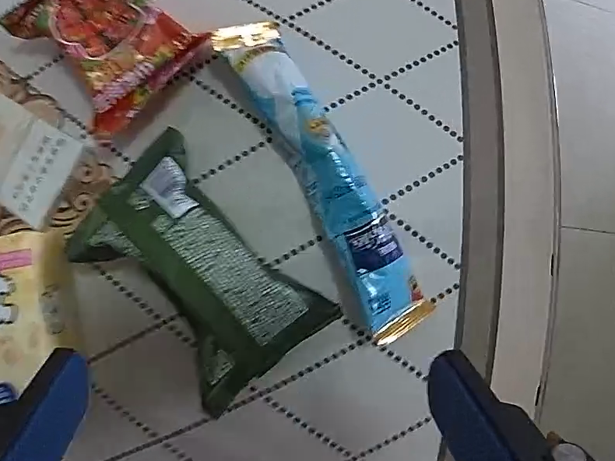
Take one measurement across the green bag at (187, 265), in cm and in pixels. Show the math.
True span ≈ 11.8 cm
Edges: (115, 185), (276, 364)
Apparent span = √((276 − 115)² + (364 − 185)²) = 241 px
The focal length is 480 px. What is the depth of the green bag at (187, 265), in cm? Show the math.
Distance = focal length × true span / apparent span = 480 × 11.8 / 241 = 23.5 cm
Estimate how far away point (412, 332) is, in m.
0.22
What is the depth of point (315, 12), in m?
0.24
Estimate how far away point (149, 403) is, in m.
0.23
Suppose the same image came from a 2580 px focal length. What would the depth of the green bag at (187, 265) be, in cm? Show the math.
Distance = focal length × true span / apparent span = 2580 × 11.8 / 241 = 126.3 cm
